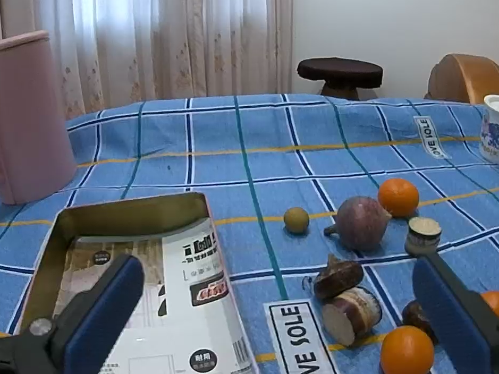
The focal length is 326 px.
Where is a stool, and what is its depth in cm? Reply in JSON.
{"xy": [339, 74], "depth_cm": 207.4}
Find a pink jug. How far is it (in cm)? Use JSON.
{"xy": [12, 119], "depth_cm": 30.1}
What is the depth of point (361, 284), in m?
0.251
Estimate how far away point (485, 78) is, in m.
1.261
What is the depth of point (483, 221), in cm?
31.8
